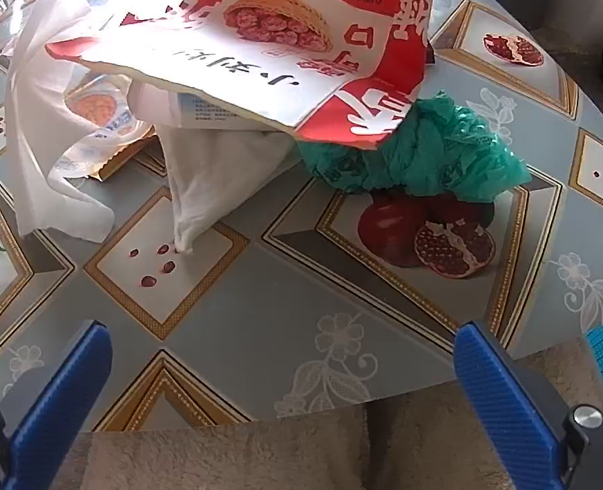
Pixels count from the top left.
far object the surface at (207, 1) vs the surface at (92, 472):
the surface at (207, 1)
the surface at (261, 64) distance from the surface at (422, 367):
15.4 centimeters
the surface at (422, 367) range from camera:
18.1 centimeters
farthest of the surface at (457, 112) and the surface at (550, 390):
the surface at (457, 112)
